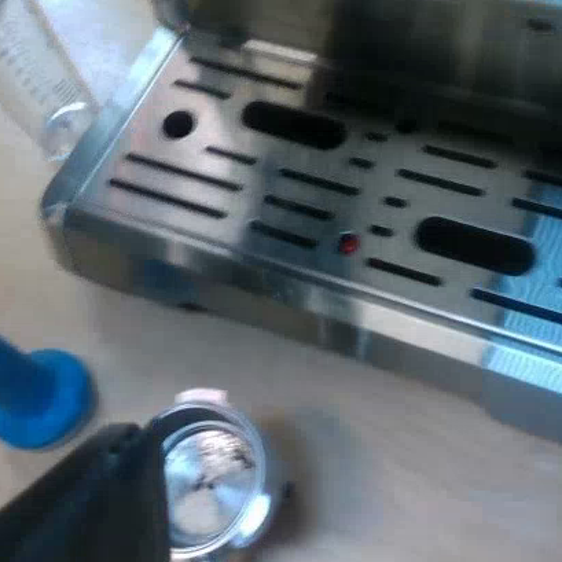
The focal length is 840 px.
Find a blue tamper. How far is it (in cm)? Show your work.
Pixel: (22, 390)
Edges: (0, 440), (28, 351)
Apparent size = sqrt((28 - 0)^2 + (440 - 351)^2) = 93 px
Actual size: about 4.6 cm
Depth = focal length * actual size / apparent size = 840 * 4.6 / 93 = 41.5 cm
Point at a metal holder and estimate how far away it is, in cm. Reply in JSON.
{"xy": [215, 473], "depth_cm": 34.7}
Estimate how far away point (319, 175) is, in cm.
39.4
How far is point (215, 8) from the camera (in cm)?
42.6
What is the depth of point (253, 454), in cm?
32.8
